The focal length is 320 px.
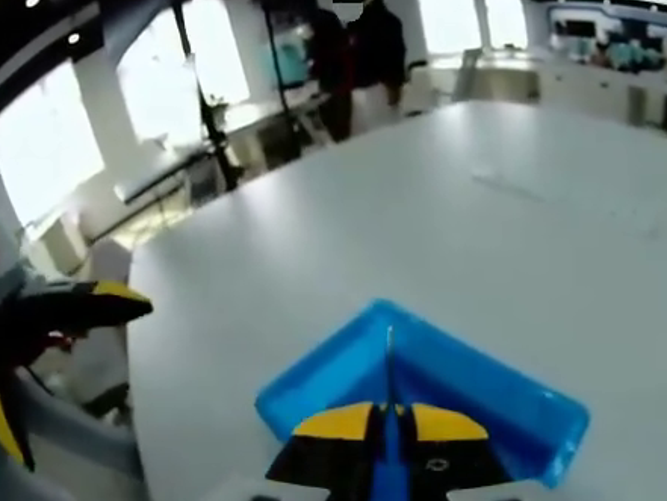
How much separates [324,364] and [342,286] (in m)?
0.14

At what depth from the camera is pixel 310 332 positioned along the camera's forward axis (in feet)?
1.02

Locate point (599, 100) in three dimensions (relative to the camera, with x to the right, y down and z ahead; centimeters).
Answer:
(184.2, -110.0, 152.3)

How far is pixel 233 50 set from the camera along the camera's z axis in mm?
3359

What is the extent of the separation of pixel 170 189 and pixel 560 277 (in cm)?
413.1

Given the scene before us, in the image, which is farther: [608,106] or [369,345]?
[608,106]

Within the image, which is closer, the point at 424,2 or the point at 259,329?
the point at 259,329

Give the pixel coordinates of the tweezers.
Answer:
(389, 367)

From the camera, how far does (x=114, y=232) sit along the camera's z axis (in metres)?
3.46

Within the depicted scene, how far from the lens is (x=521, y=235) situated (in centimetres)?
33.7

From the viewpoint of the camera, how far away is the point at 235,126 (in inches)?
78.36

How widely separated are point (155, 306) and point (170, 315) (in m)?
0.05

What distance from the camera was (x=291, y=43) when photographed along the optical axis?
1624 mm

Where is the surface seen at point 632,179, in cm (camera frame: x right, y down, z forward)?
(50.2, -12.5, 36.2)

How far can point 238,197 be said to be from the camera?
694mm

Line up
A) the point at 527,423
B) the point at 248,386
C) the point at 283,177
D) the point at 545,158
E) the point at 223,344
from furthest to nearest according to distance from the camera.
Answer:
1. the point at 283,177
2. the point at 545,158
3. the point at 223,344
4. the point at 248,386
5. the point at 527,423

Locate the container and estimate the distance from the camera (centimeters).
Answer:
[507, 389], 16.1 centimeters

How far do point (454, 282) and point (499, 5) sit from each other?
6.15 meters

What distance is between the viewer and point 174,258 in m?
0.54
